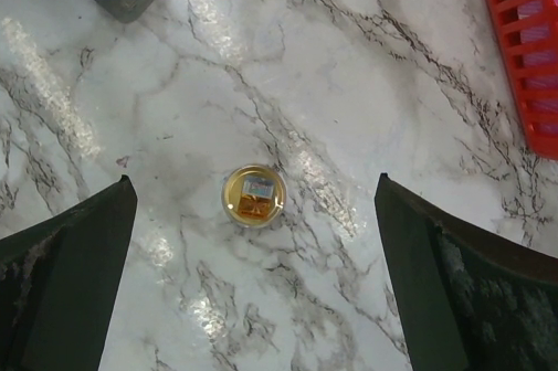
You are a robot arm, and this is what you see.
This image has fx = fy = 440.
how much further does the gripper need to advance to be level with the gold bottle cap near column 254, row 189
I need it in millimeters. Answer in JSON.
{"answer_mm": 64}
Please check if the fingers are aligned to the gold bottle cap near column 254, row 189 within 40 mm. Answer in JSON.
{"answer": false}
